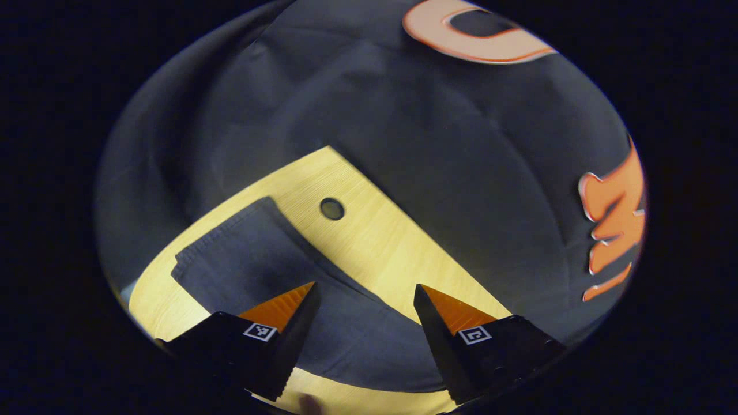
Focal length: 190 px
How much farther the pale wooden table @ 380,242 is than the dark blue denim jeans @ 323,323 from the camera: 166 millimeters.
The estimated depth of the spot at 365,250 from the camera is 371 millimeters.
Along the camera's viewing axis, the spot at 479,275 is 485 millimeters out.
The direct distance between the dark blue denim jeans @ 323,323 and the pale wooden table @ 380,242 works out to 230 millimeters.
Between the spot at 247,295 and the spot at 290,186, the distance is 253 millimeters.
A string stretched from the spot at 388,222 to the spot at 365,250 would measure 118 millimeters.
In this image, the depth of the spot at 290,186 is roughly 358 millimeters.
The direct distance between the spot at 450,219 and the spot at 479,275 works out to 275 millimeters.
